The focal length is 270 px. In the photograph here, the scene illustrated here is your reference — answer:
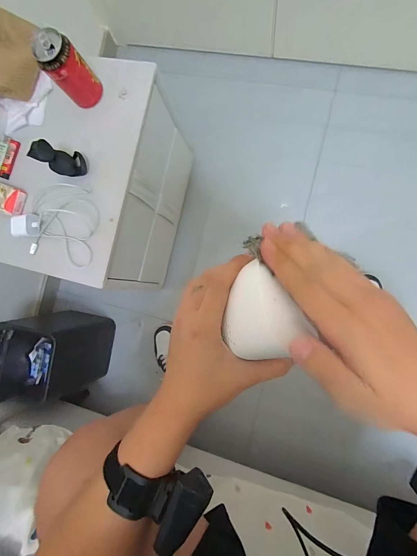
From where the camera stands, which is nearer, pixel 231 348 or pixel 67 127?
pixel 231 348

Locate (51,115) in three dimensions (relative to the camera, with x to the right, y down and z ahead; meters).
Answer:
(-0.321, -0.333, 0.557)

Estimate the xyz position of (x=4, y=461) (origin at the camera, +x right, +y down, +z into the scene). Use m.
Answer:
(-0.395, 0.354, 0.527)

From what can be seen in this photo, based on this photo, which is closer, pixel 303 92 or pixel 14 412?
pixel 14 412

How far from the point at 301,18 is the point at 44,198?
1309mm

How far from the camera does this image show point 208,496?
0.838 feet

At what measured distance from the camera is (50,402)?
73.3cm

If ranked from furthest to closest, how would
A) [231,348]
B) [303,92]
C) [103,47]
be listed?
[103,47] → [303,92] → [231,348]

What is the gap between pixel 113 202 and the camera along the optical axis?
0.529m

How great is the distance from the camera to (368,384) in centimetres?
18.2

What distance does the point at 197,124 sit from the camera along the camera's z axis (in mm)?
837

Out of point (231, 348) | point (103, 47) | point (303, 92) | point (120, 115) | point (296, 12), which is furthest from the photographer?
point (296, 12)

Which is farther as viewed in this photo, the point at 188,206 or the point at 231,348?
the point at 188,206

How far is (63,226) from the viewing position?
542mm

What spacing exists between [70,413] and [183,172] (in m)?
0.787

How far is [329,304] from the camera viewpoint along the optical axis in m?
0.201

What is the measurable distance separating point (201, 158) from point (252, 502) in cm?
89.7

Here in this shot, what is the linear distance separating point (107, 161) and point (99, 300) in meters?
0.463

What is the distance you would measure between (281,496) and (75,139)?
0.873 m

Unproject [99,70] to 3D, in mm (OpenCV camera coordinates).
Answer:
(-218, -418, 548)

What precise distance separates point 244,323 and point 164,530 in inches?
7.96

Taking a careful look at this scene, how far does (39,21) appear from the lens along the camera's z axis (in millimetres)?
717

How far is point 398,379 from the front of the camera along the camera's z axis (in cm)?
18.4
